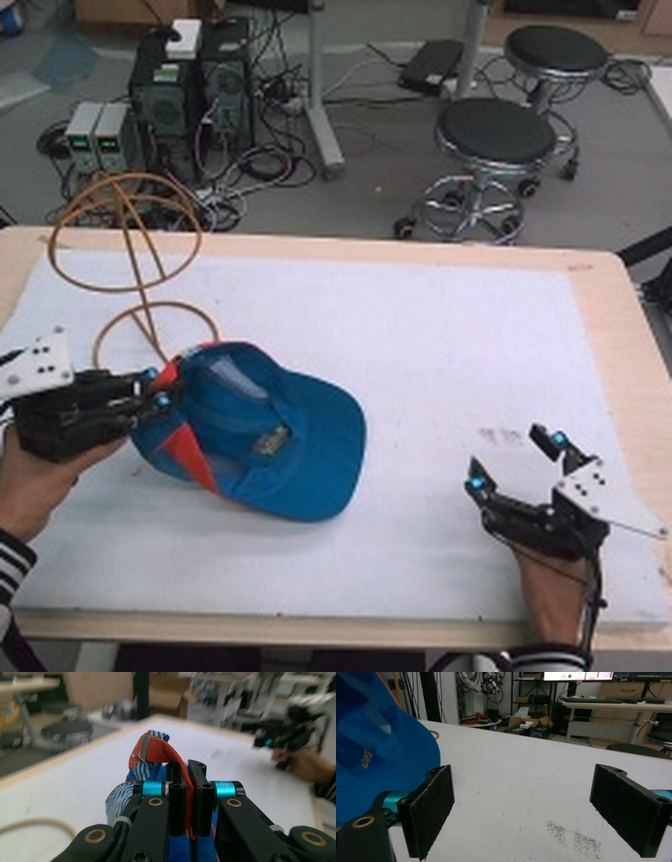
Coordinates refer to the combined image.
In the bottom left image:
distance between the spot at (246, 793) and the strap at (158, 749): 27.8 cm
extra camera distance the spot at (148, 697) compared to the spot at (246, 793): 110.3 cm
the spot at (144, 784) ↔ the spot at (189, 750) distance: 41.1 cm
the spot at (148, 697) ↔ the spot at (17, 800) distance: 131.7 cm
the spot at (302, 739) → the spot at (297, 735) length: 1.4 cm
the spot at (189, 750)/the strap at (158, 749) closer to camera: The strap at (158, 749)
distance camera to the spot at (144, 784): 8.7 cm
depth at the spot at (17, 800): 29.9 cm
